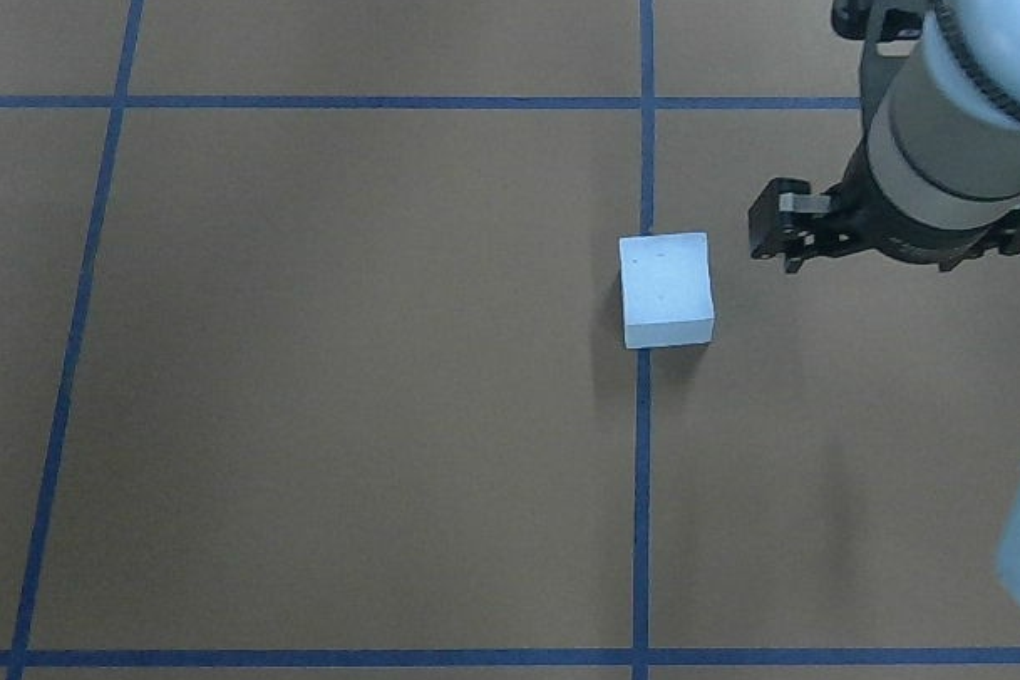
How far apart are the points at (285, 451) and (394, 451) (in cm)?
7.4
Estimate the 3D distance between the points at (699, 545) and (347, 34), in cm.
47.8
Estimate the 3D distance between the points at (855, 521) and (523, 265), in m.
0.295
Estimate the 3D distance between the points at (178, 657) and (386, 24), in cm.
48.1
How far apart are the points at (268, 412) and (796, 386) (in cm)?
36.9
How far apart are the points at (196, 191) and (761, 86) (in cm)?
43.0
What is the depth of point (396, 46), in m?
0.918
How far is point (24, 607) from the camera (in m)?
0.763
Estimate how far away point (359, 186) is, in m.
0.873
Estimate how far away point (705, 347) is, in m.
0.828
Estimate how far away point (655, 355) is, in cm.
82.7
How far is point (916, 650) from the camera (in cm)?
75.9
